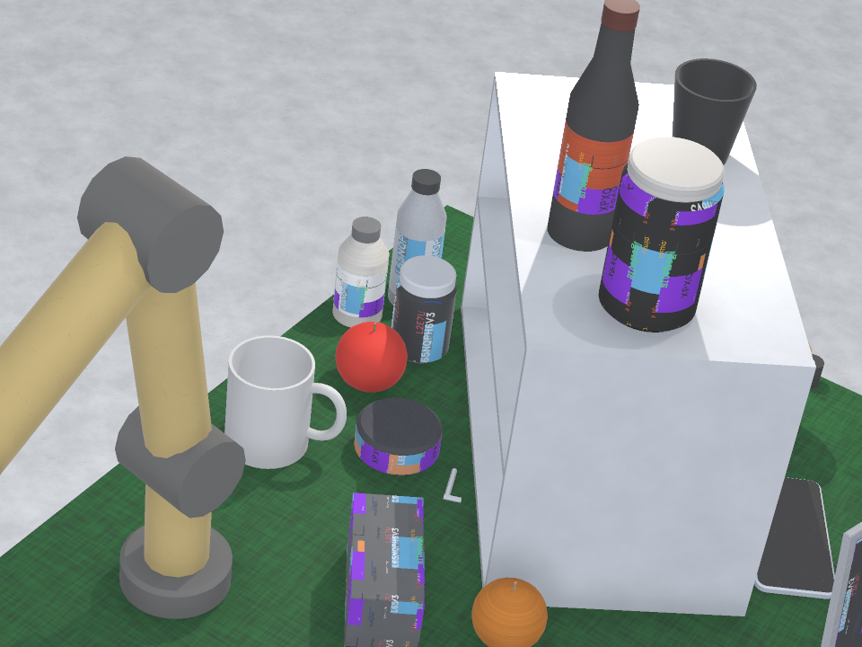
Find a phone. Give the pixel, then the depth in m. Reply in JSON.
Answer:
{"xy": [797, 545], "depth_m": 1.936}

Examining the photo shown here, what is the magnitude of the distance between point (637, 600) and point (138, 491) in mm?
481

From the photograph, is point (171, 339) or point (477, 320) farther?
point (477, 320)

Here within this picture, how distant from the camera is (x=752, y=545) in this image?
5.931 feet

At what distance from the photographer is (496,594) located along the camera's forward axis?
1.769 m

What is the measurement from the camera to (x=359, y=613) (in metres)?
1.741

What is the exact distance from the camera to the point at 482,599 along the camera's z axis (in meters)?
1.773

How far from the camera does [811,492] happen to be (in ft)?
6.557

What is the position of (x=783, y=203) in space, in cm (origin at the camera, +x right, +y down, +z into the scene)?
(72.7, -24.7, 414.4)

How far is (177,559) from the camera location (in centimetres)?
176.4

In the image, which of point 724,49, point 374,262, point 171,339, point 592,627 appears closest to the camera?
point 171,339

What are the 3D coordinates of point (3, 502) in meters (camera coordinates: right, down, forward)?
(-0.684, 0.286, 3.210)

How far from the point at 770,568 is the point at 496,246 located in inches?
16.49

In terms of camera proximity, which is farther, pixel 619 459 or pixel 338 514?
pixel 338 514

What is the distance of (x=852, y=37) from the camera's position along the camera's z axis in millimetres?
4744

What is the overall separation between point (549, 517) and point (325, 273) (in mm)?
2048

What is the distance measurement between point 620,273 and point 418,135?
2.563m

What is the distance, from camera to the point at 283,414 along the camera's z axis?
1.915 m
